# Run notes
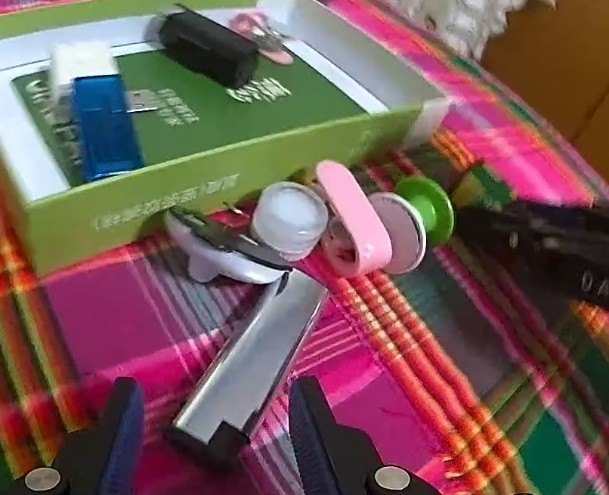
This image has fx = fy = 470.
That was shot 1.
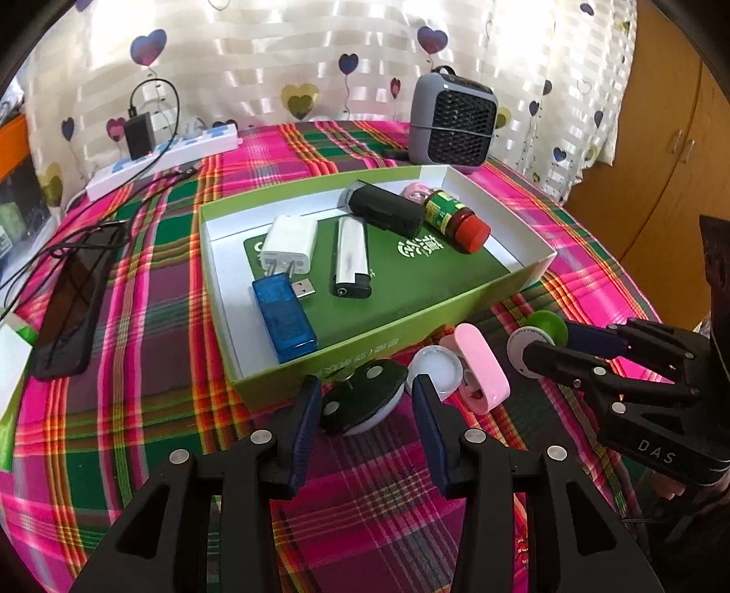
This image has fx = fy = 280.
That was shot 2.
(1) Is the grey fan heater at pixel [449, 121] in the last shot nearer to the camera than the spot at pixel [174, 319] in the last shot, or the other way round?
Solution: The spot at pixel [174, 319] in the last shot
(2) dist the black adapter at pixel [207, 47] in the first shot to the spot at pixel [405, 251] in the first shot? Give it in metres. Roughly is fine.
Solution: 0.15 m
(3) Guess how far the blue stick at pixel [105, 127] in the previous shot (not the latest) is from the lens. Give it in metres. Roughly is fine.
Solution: 0.16 m
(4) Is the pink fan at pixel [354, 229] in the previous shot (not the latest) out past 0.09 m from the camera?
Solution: Yes
